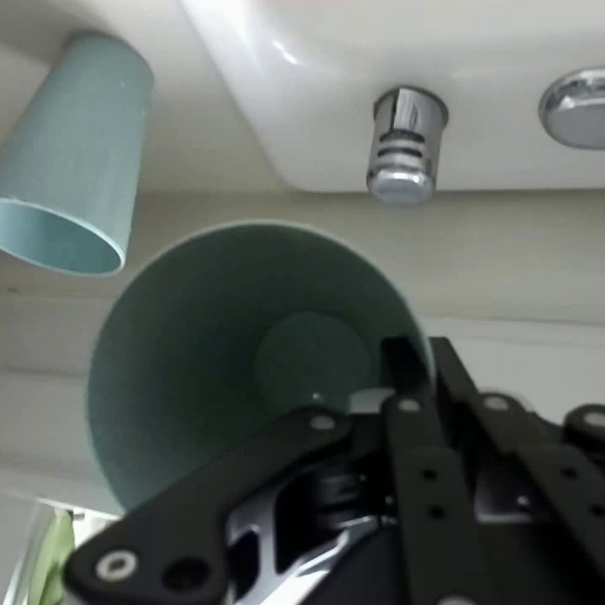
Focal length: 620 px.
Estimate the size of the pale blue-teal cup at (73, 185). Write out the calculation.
Physical size ≈ 14.4 cm
Edge pixels: (27, 261), (148, 67)
Size in the image = √((148 − 27)² + (261 − 67)²) = 229 px
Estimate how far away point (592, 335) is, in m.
0.400
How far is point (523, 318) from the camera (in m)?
0.414
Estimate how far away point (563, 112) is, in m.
0.346
